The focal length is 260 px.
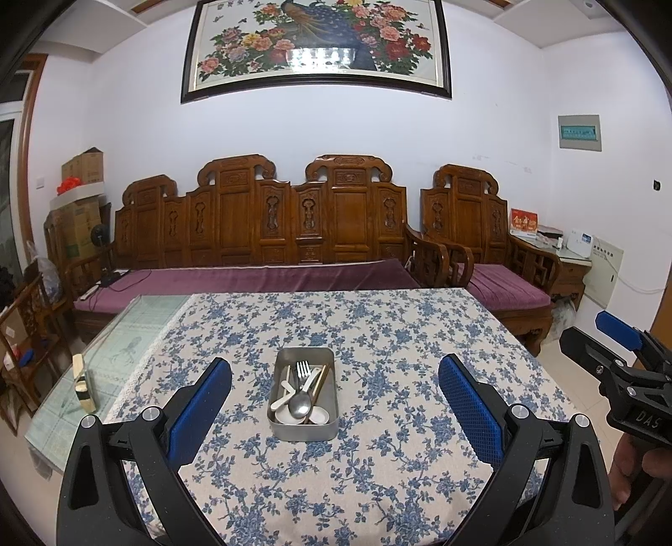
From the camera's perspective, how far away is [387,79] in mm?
1215

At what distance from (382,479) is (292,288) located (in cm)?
97.1

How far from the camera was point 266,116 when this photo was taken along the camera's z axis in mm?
1298

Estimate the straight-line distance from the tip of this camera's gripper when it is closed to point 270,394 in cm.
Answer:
36.2

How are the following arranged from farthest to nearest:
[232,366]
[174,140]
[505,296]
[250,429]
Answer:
[174,140], [505,296], [232,366], [250,429]

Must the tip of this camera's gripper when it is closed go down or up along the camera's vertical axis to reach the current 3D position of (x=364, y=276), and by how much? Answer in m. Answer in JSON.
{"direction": "up", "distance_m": 0.083}

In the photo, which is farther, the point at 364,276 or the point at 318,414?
the point at 364,276

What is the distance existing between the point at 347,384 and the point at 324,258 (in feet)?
3.52

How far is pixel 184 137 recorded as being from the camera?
1.29 metres

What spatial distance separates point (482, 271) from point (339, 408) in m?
1.31

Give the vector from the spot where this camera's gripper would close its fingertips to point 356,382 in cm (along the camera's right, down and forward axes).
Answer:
(4.6, 17.4, 39.7)

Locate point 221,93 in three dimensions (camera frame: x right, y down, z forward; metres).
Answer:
(-0.730, -1.232, 1.199)

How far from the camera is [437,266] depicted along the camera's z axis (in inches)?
42.21

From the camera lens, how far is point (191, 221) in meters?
1.45

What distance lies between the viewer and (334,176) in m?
1.44

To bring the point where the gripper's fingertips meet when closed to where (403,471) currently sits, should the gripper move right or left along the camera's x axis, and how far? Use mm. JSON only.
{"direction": "right", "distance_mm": 110}

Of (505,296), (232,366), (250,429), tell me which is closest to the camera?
(250,429)

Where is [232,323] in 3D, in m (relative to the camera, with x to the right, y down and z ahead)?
(-0.309, 0.113, 0.725)

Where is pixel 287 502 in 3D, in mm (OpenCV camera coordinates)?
(-71, 321, 278)

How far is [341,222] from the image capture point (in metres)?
1.50

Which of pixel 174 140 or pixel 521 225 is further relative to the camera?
pixel 521 225

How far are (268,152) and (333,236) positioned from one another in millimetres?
667

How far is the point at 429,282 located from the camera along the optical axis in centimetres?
114.2

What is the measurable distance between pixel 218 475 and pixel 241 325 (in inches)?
18.21

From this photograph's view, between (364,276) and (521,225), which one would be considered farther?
(521,225)

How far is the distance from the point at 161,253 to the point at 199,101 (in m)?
1.07

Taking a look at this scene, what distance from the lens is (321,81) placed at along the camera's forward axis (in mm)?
1218
